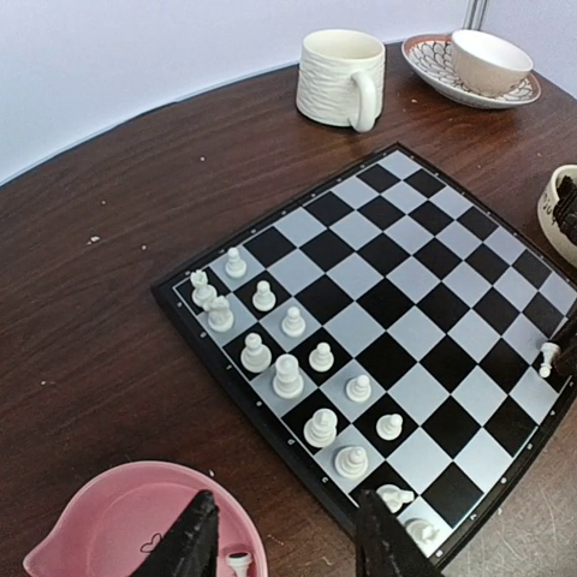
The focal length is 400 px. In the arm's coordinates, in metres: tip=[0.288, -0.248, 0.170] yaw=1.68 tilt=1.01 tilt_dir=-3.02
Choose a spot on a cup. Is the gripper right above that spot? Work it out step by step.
Cup: at (340, 83)
Going straight down, the gripper lands at: (293, 525)
Error right in the picture ≈ 0.053 m
Error up in the picture ≈ 0.384 m
Picture right, in the arm's axes = (cos(yaw), sin(yaw)) = (cos(1.68), sin(1.68)) = (-0.109, 0.994)
Picture up, in the arm's axes = (-sin(yaw), cos(yaw)) = (-0.994, -0.109)
Move = error right · picture right + error up · picture up = 0.053 · (-0.109, 0.994) + 0.384 · (-0.994, -0.109) = (-0.387, 0.011) m
Target = tip + move = (0.288, -0.248) + (-0.387, 0.011) = (-0.099, -0.237) m
Distance to move = √((-0.387)² + 0.011²) = 0.387 m
Lined up (within 0.02 m)? 0.387 ≥ 0.02, so no
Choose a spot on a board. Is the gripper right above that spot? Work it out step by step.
Board: at (429, 299)
Going straight down, the gripper lands at: (293, 525)
Error right in the picture ≈ 0.102 m
Error up in the picture ≈ 0.152 m
Picture right, in the arm's axes = (cos(yaw), sin(yaw)) = (cos(1.68), sin(1.68)) = (-0.109, 0.994)
Picture up, in the arm's axes = (-sin(yaw), cos(yaw)) = (-0.994, -0.109)
Move = error right · picture right + error up · picture up = 0.102 · (-0.109, 0.994) + 0.152 · (-0.994, -0.109) = (-0.162, 0.085) m
Target = tip + move = (0.288, -0.248) + (-0.162, 0.085) = (0.126, -0.163) m
Distance to move = √((-0.162)² + 0.085²) = 0.183 m
Lined up (within 0.02 m)? 0.183 ≥ 0.02, so no
